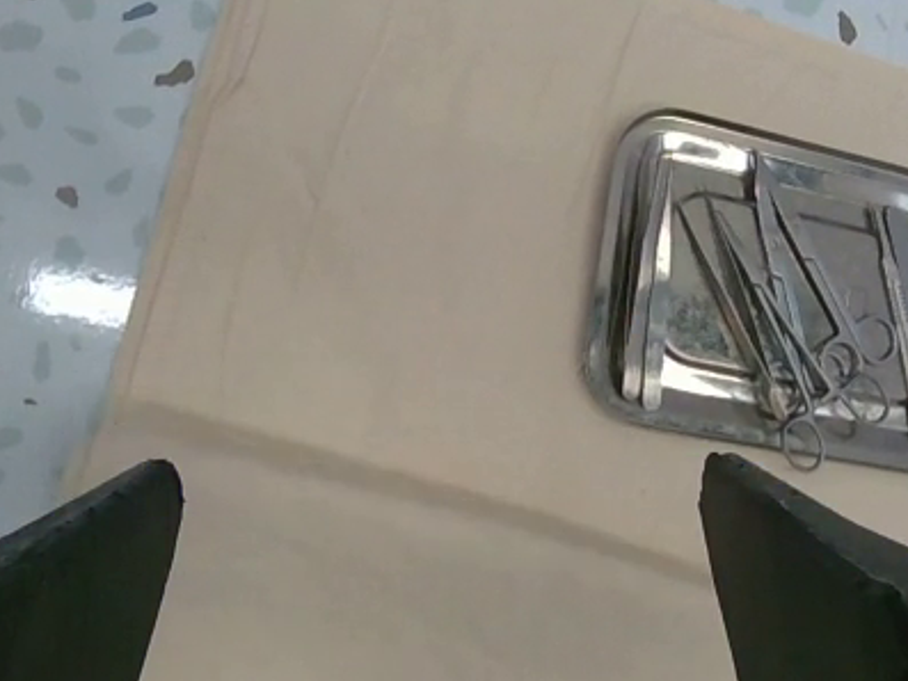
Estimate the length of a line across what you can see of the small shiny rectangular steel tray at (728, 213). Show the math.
Actual size ≈ 16.6 cm
Edges: (768, 443), (843, 154)
Size in pixels = √((843 - 768)² + (443 - 154)²) = 299 px
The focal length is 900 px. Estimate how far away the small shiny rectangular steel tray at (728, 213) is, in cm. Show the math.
Distance = focal length · actual size / size in pixels = 900 · 16.6 / 299 = 50.0 cm
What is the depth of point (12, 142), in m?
0.396
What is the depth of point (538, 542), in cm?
43.5
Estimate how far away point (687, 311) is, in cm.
46.1
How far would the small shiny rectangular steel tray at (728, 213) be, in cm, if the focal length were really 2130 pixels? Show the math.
Distance = focal length · actual size / size in pixels = 2130 · 16.6 / 299 = 118.3 cm
